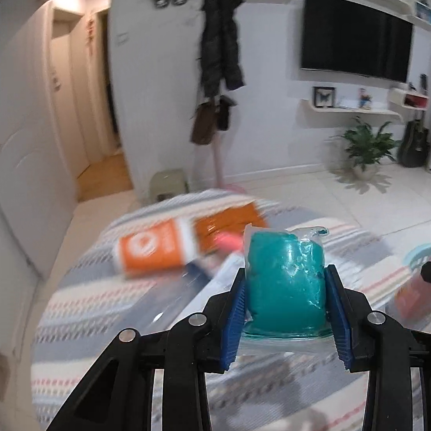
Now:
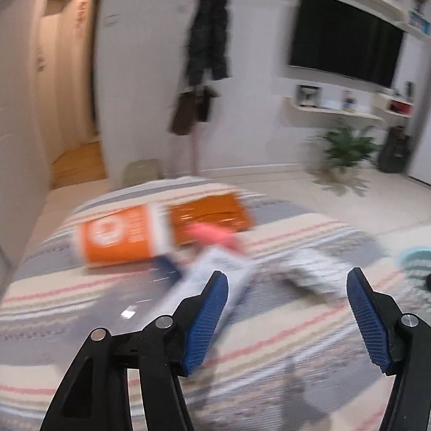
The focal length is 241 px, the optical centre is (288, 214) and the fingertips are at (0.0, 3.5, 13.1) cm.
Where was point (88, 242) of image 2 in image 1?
[126, 254]
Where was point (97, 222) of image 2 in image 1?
[133, 237]
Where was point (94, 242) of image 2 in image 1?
[132, 254]
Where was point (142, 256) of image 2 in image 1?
[174, 264]
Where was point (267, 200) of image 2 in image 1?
[283, 208]
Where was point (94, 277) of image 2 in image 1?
[132, 283]
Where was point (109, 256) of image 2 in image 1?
[144, 265]
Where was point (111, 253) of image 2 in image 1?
[147, 263]
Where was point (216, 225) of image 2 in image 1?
[239, 233]
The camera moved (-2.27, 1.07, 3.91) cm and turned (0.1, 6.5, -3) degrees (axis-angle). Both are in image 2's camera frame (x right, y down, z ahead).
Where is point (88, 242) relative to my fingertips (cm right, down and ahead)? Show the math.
In image 1: (126, 254)
Lens distortion: too large to triangulate
Depth: about 19.1 cm
Right of the camera: about -21.5 cm
Down from the camera: about 3.0 cm
Offset = (right, down, depth) - fingertips = (-21.5, 3.0, 19.1) - (0.0, 3.5, 13.1) = (-21.5, -0.5, 6.0) cm
Between the fingers? no
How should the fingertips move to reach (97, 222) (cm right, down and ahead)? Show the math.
In image 1: (133, 237)
Lens distortion: too large to triangulate
Depth: about 20.7 cm
Right of the camera: about -21.4 cm
Down from the camera: about 1.0 cm
Offset = (right, down, depth) - fingertips = (-21.4, 1.0, 20.7) - (0.0, 3.5, 13.1) = (-21.4, -2.5, 7.6) cm
Between the fingers? no
